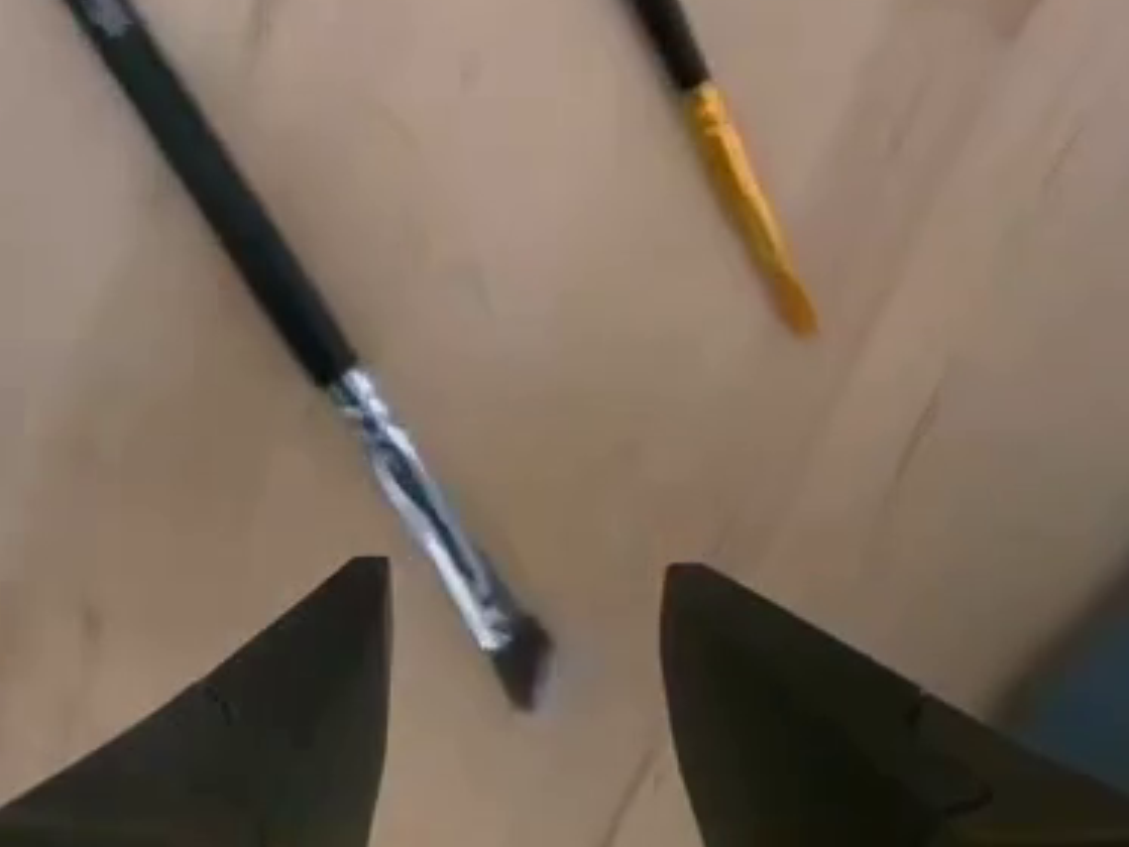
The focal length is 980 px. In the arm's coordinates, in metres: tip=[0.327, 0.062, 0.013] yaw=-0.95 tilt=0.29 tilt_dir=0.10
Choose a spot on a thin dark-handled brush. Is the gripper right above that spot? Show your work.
Thin dark-handled brush: at (503, 627)
Spot straight below the gripper: (506, 622)
Gap right in the image ≈ 0.000 m
Gap up in the image ≈ 0.000 m
Image right, in the arm's axes = (cos(yaw), sin(yaw)) = (cos(-0.95), sin(-0.95)) = (0.582, -0.813)
Image up, in the arm's axes = (-sin(yaw), cos(yaw)) = (0.813, 0.582)
Move = gap right × image right + gap up × image up = 0.000 × (0.582, -0.813) + 0.000 × (0.813, 0.582) = (0.000, 0.000) m
Goal = tip + move = (0.327, 0.062) + (0.000, 0.000) = (0.327, 0.062) m
Length of the move = √(0.000² + 0.000²) = 0.000 m
Lined up (within 0.02 m)? 0.000 < 0.02, so yes
